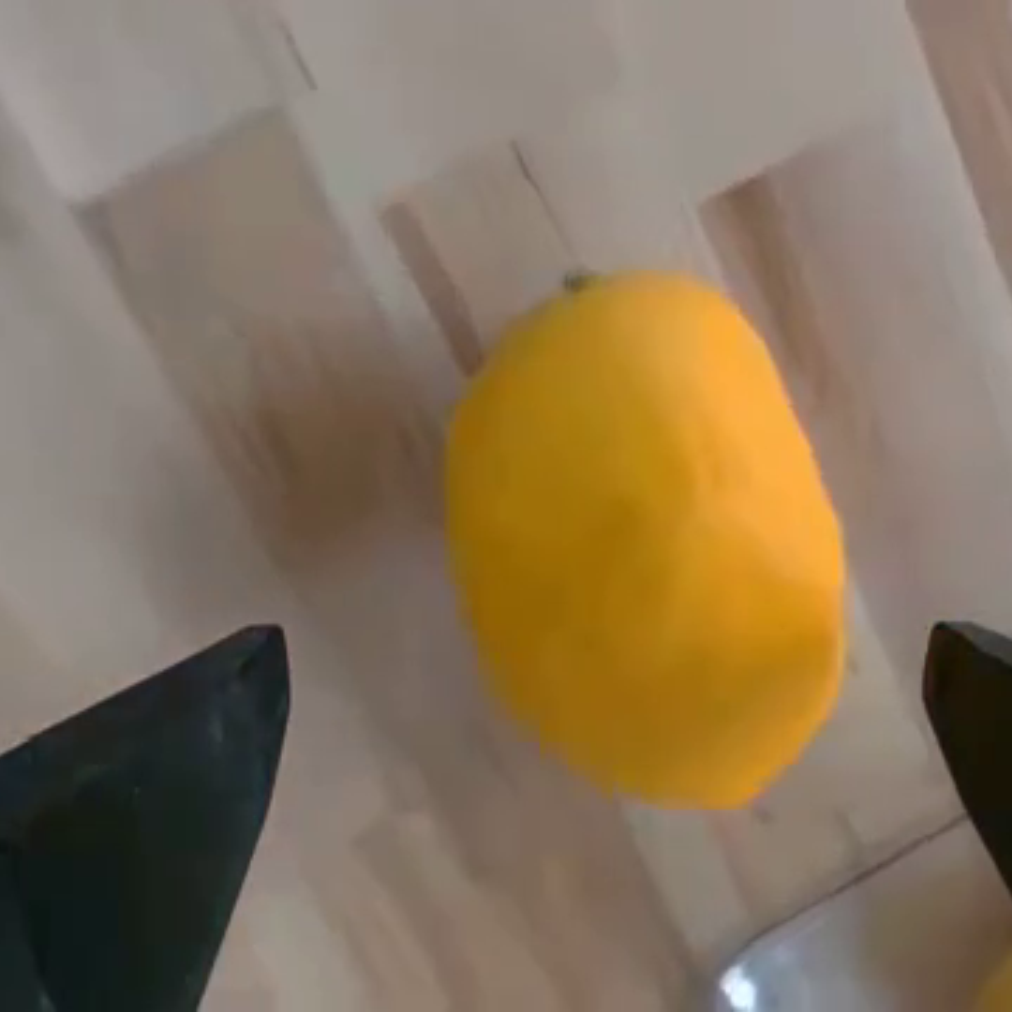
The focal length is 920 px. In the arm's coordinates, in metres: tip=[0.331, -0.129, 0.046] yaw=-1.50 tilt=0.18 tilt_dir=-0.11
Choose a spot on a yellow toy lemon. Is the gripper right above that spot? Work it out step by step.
Yellow toy lemon: at (681, 515)
Where the gripper would land: (616, 636)
Gap right in the image ≈ 0.008 m
Gap up in the image ≈ 0.015 m
Image right, in the arm's axes = (cos(yaw), sin(yaw)) = (cos(-1.50), sin(-1.50)) = (0.071, -0.997)
Image up, in the arm's axes = (-sin(yaw), cos(yaw)) = (0.997, 0.071)
Move = gap right * image right + gap up * image up = 0.008 * (0.071, -0.997) + 0.015 * (0.997, 0.071) = (0.016, -0.007) m
New position = tip + move = (0.331, -0.129) + (0.016, -0.007) = (0.347, -0.136) m
Length of the move = sqrt(0.016^2 + (-0.007)^2) = 0.017 m
Lined up (within 0.02 m)? 0.017 < 0.02, so yes
